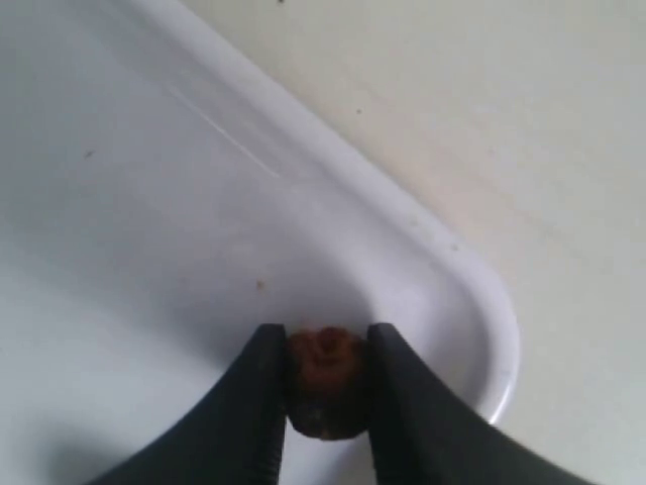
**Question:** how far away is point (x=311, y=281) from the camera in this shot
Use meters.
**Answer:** Close to 0.128 m.

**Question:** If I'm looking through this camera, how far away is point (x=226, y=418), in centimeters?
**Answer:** That's 7.8 cm.

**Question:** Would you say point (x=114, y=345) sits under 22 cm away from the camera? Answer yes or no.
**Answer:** yes

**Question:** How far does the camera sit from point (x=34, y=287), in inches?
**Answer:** 5.0 in from the camera.

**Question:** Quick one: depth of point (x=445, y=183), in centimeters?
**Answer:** Depth: 13.0 cm.

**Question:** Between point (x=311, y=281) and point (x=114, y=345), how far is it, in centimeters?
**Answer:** Close to 5.3 cm.

